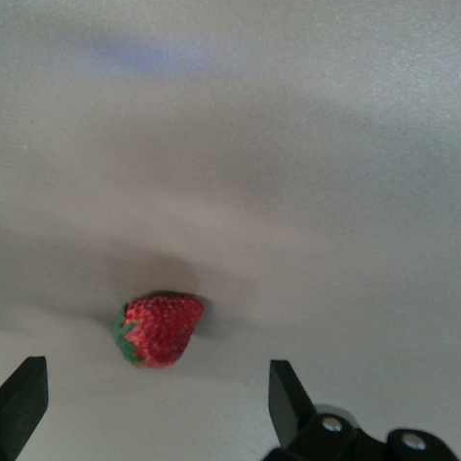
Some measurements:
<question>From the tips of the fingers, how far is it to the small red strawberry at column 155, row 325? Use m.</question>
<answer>Roughly 0.021 metres.</answer>
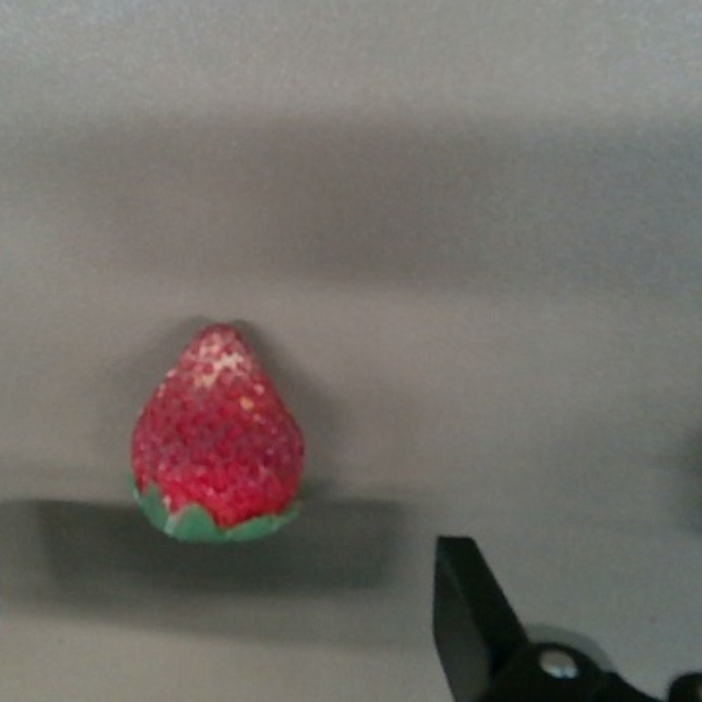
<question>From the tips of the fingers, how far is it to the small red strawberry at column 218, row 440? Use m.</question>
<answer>Roughly 0.047 metres.</answer>
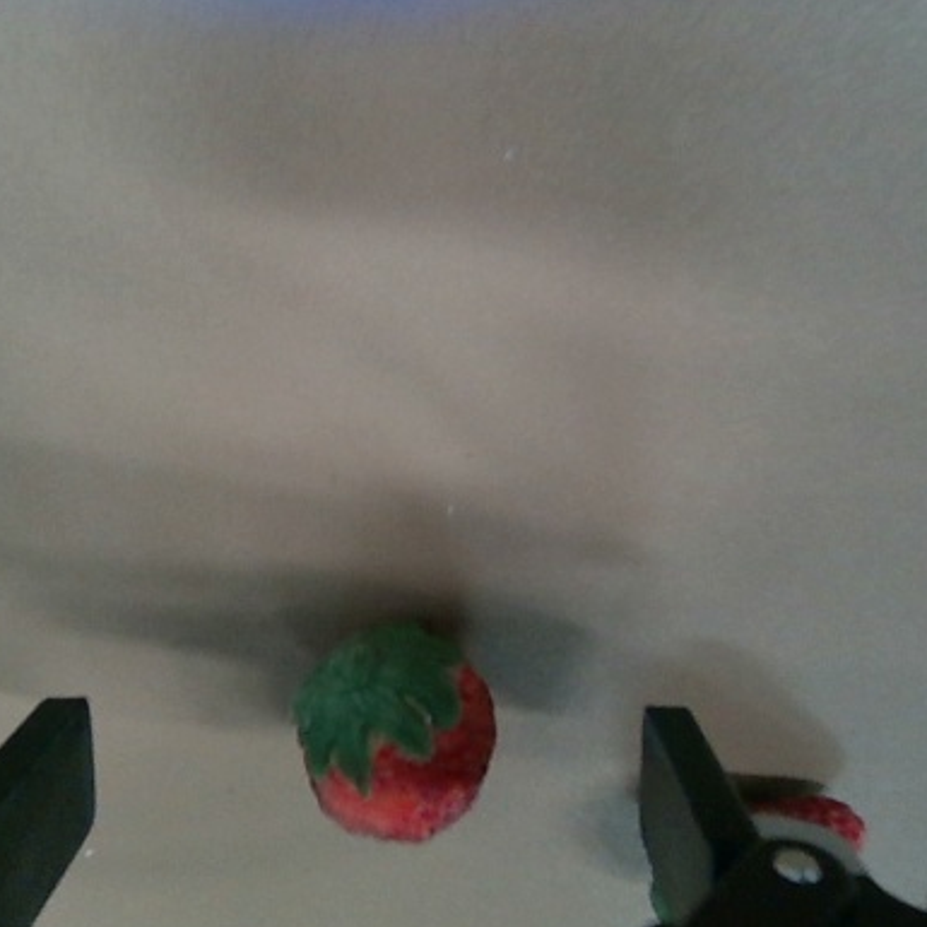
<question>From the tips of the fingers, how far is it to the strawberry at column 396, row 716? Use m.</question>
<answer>Roughly 0.028 metres.</answer>
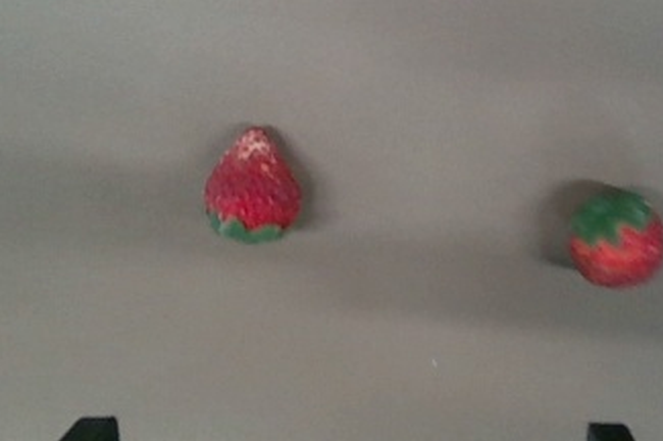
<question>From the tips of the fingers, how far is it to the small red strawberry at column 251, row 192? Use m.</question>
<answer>Roughly 0.110 metres.</answer>
